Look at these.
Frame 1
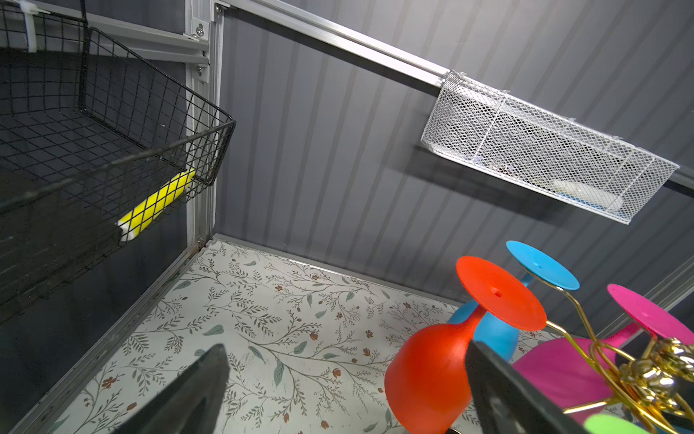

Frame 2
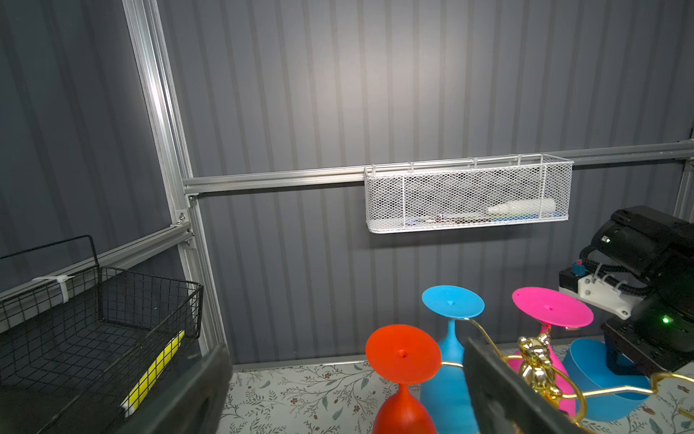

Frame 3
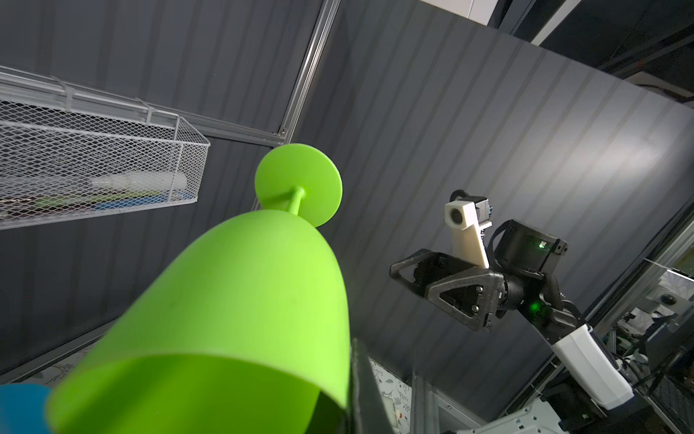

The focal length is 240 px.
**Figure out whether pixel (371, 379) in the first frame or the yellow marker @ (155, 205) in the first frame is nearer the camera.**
Should be the yellow marker @ (155, 205) in the first frame.

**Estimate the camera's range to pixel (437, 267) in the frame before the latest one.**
I'd say 63.3 cm.

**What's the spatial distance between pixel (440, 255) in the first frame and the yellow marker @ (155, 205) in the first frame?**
My estimate is 60.8 cm.

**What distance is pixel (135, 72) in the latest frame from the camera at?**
Maybe 38.2 cm.

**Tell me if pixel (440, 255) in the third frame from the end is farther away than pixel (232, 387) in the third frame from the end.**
yep

